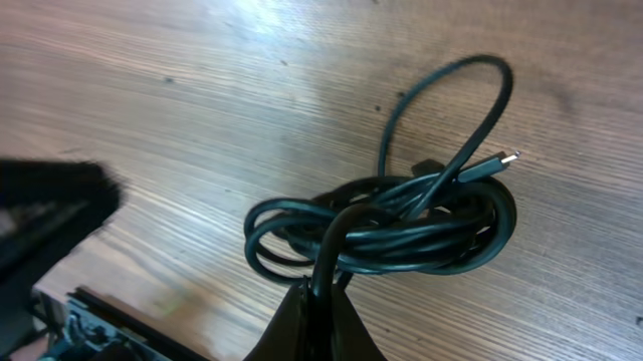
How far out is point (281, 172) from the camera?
1.012 ft

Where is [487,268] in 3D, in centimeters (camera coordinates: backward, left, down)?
(-25.9, -13.5, 7.1)

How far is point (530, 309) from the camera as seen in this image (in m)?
0.255

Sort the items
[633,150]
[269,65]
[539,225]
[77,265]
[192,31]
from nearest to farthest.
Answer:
1. [633,150]
2. [539,225]
3. [269,65]
4. [192,31]
5. [77,265]

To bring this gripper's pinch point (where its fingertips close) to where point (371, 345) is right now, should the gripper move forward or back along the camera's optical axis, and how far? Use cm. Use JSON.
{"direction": "back", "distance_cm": 3.5}

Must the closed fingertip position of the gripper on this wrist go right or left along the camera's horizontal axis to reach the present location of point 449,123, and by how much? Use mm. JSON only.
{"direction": "right", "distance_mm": 98}

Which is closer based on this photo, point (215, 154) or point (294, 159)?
point (294, 159)

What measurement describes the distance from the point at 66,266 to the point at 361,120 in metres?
0.531

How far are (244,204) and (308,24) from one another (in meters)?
0.181

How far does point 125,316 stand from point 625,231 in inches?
23.05

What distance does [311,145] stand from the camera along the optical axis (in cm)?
28.9

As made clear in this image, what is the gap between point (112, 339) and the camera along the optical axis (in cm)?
46.2

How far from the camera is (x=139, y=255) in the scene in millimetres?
429

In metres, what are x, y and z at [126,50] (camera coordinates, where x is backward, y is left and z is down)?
(-0.341, 0.203, -0.137)

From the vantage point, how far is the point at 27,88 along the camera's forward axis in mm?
422

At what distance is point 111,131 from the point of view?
1.259 feet

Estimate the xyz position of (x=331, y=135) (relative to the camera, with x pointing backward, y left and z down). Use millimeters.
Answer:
(-280, -11, -38)

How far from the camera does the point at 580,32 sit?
0.199 m

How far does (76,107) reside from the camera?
39.6cm

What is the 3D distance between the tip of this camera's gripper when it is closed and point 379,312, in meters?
0.241

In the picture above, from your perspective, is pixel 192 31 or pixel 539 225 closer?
pixel 539 225

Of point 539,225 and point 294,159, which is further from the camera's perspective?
point 294,159

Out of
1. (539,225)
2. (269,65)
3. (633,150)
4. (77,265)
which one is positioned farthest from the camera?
(77,265)

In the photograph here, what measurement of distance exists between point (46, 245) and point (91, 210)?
21 millimetres

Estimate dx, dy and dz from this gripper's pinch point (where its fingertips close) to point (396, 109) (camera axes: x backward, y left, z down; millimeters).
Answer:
(-158, -61, -89)

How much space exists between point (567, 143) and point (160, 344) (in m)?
0.516

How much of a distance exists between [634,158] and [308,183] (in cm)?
23.1
